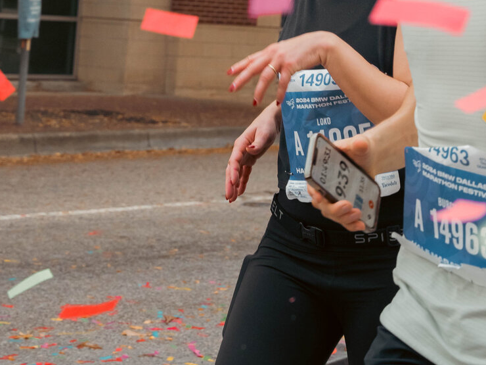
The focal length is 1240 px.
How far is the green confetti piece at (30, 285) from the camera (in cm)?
656.6
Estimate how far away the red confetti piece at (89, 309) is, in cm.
576.2
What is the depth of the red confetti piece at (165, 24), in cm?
430.5
